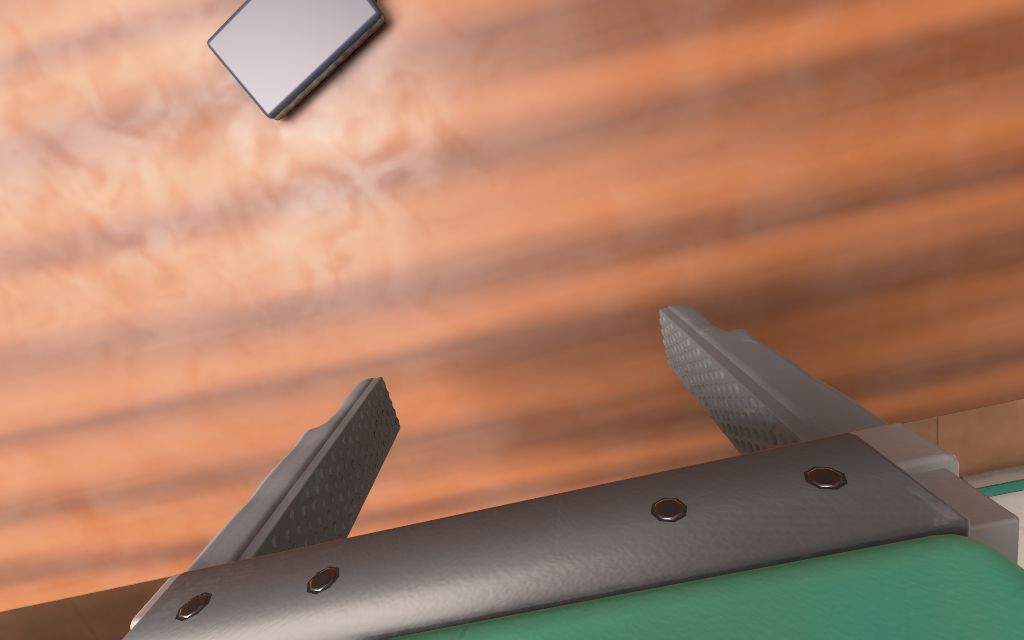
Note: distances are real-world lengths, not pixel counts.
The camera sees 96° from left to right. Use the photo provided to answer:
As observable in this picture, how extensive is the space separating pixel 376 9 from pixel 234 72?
6.9 centimetres

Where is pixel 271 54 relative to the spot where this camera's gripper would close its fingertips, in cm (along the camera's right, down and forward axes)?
(-11.0, -13.6, 2.0)

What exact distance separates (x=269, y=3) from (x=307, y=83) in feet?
0.108

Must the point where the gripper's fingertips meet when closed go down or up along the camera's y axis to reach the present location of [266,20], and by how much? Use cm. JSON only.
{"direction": "up", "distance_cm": 14.9}

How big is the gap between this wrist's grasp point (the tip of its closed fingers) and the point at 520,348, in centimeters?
6.8

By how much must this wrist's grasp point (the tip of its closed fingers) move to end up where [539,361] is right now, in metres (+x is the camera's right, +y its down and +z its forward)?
(0.010, 0.002, 0.069)

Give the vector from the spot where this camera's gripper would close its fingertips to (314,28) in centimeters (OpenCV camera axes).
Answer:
(-9.0, -14.6, 1.6)

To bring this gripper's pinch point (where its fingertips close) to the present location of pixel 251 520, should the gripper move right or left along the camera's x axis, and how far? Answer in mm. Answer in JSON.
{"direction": "left", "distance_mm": 65}

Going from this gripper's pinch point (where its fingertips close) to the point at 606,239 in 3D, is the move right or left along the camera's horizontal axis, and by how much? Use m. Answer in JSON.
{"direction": "right", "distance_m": 0.043}

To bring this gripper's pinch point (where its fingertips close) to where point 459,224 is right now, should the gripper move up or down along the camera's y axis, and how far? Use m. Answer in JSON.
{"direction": "up", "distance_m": 0.068}

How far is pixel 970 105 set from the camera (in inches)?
8.43

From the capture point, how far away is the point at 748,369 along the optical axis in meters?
0.114

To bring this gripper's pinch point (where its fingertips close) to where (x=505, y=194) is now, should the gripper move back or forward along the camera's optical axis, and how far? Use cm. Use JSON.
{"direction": "forward", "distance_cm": 4.5}

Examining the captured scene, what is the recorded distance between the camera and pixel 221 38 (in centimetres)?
20.3

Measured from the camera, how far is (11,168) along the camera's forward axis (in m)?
0.230

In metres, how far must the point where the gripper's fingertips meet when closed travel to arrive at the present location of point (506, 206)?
0.090

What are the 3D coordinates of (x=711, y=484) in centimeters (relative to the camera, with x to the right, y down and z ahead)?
(2.8, 2.3, 6.6)

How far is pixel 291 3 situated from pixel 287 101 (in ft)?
0.127

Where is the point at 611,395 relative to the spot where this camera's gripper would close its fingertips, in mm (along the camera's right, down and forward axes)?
(50, 22, 74)

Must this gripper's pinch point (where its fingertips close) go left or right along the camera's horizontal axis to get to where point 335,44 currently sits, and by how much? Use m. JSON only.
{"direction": "left", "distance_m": 0.081}
